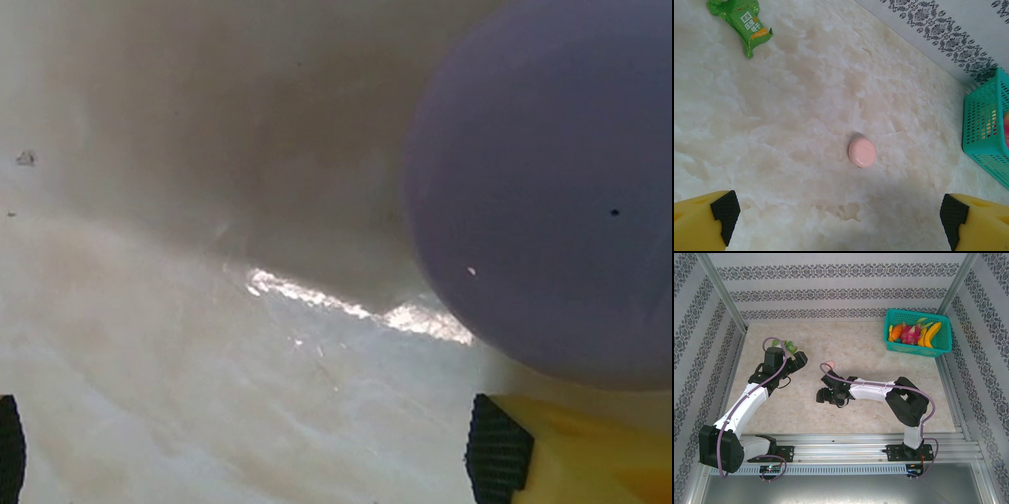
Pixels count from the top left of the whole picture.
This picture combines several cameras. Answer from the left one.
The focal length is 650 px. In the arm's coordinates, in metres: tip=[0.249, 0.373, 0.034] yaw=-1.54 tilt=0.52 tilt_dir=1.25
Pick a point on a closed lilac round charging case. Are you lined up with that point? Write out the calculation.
Closed lilac round charging case: at (599, 177)
Going straight down, the gripper lands at: (310, 353)
Error right in the picture ≈ 0.040 m
Error up in the picture ≈ 0.037 m
Picture right, in the arm's axes = (cos(yaw), sin(yaw)) = (cos(-1.54), sin(-1.54)) = (0.031, -1.000)
Picture up, in the arm's axes = (-sin(yaw), cos(yaw)) = (1.000, 0.031)
Move = error right * picture right + error up * picture up = 0.040 * (0.031, -1.000) + 0.037 * (1.000, 0.031) = (0.038, -0.039) m
Goal = tip + move = (0.249, 0.373) + (0.038, -0.039) = (0.287, 0.334) m
Distance to move = sqrt(0.038^2 + (-0.039)^2) = 0.054 m
Lined up (within 0.02 m)? 0.054 >= 0.02, so no
